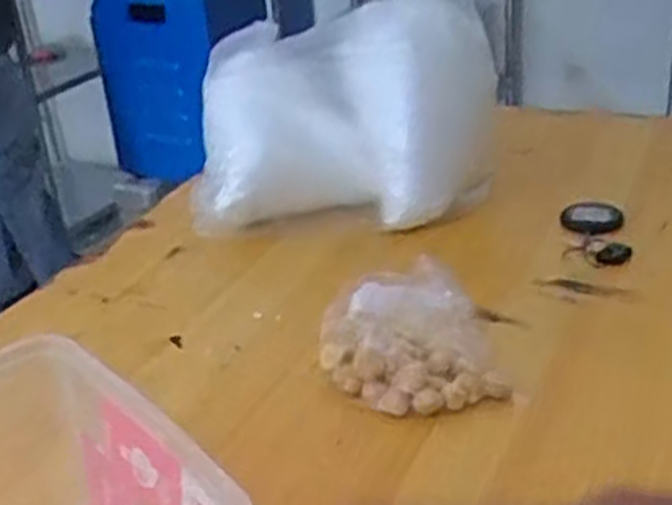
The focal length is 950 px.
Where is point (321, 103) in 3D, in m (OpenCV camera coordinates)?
(-0.012, -0.123, 0.786)

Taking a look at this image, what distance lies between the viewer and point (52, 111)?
2.298m

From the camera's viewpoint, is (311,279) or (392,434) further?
(311,279)

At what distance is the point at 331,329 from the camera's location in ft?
1.915

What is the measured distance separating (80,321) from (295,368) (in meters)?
0.183

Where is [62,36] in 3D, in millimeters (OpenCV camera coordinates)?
(-605, -477, 2090)

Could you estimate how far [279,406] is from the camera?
60.0 cm

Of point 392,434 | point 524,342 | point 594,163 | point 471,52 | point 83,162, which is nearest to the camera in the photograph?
point 392,434

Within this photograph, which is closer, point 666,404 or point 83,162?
point 666,404

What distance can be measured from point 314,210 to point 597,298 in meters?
0.241

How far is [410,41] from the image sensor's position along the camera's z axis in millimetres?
740

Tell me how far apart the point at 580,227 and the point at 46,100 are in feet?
6.072

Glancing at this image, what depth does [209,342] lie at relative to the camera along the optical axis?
652 millimetres

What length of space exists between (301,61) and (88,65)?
1419 mm

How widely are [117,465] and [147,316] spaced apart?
0.237m

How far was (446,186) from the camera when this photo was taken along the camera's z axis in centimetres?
77.2

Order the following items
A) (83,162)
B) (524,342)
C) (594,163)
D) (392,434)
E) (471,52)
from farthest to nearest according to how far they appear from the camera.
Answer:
(83,162) > (594,163) > (471,52) > (524,342) > (392,434)

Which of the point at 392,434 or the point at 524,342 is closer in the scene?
the point at 392,434

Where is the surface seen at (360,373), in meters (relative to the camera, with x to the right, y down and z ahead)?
(0.015, 0.074, 0.583)

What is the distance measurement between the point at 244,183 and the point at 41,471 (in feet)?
0.992

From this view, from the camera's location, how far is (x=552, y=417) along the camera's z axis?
660mm

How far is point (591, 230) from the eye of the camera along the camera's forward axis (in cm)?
74.8

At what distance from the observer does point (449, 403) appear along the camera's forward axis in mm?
562
